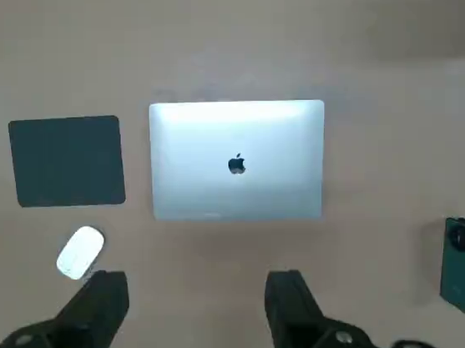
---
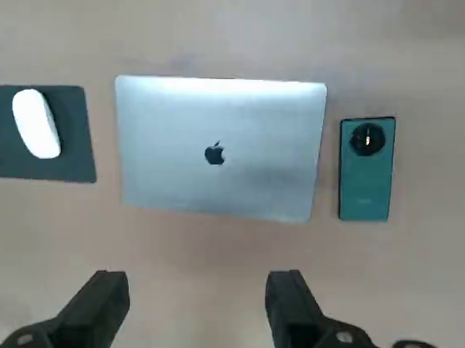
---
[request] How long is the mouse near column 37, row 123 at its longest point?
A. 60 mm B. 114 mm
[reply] B
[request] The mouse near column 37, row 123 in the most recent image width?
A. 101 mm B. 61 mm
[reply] B
